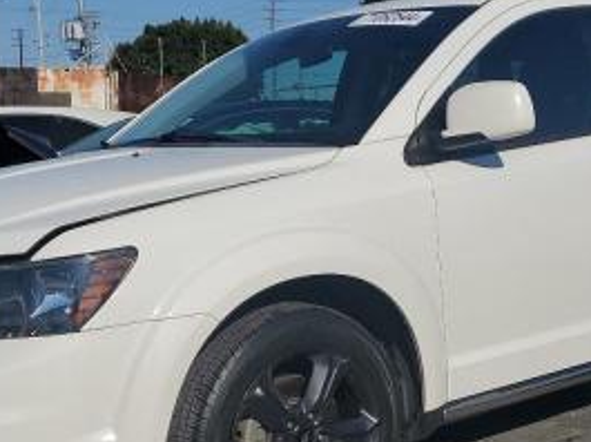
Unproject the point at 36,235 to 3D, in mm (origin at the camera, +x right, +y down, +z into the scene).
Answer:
(-706, 42, 3365)

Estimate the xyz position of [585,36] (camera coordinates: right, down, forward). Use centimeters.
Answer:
(111, -70, 474)

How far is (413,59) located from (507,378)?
116 centimetres

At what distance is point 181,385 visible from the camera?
3.41 meters

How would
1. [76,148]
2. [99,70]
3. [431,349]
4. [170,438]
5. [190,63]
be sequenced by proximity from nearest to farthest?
[170,438], [431,349], [76,148], [99,70], [190,63]

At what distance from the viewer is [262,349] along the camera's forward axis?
3.53 meters

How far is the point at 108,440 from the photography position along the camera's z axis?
3.30 m

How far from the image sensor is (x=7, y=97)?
22734mm

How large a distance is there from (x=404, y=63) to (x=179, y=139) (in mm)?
901

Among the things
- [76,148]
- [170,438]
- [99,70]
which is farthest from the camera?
[99,70]

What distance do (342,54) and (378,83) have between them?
0.38 m

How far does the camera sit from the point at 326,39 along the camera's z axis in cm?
479

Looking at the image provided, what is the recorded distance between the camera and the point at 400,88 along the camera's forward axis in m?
4.16

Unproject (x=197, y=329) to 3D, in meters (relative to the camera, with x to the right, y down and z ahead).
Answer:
(-0.28, 0.30, 3.42)

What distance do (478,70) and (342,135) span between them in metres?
0.61

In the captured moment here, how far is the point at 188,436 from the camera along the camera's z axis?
3403 millimetres

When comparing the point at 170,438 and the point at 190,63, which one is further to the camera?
the point at 190,63

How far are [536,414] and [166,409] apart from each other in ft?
8.35

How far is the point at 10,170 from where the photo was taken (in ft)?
14.6

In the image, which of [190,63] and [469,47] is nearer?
[469,47]

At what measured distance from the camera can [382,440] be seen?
3.85m

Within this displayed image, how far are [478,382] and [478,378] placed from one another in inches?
0.6
